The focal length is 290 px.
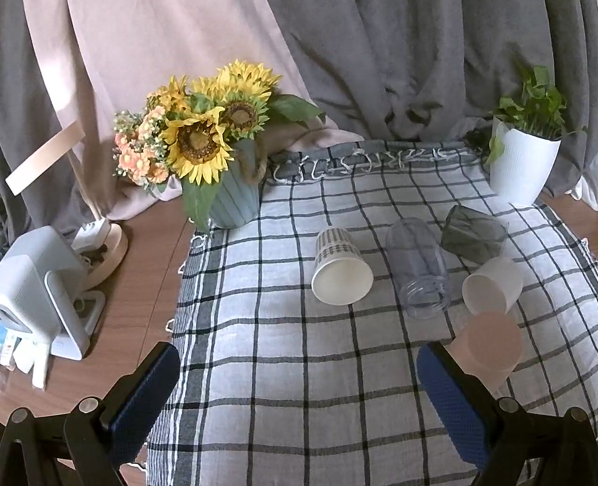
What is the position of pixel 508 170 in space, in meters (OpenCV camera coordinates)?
(0.376, -0.137, 0.412)

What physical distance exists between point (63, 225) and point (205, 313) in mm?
600

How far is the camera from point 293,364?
0.31 meters

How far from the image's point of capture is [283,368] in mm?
308

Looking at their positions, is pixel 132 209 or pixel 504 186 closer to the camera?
pixel 504 186

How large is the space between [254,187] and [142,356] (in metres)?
0.33

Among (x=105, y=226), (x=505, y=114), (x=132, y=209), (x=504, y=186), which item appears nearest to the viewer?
(x=505, y=114)

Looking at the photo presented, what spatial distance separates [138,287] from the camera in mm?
449

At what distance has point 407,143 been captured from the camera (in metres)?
0.57

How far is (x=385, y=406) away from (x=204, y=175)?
0.34 m

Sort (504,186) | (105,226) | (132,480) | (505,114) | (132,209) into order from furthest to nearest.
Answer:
(132,209) > (105,226) > (504,186) > (505,114) > (132,480)

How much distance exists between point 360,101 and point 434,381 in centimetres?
54.0

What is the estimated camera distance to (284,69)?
470 millimetres

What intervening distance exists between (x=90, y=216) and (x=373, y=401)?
726 mm

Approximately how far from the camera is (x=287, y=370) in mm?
305

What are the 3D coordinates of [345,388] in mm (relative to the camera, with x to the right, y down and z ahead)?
(51, 155, 279)

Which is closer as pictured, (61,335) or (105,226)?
(61,335)

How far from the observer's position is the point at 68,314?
31.9 cm

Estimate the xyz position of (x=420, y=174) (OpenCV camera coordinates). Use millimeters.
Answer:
(248, -142, 547)

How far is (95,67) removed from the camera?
38.2 cm

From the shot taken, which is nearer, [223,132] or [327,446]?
[327,446]

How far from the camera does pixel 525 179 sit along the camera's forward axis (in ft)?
1.30
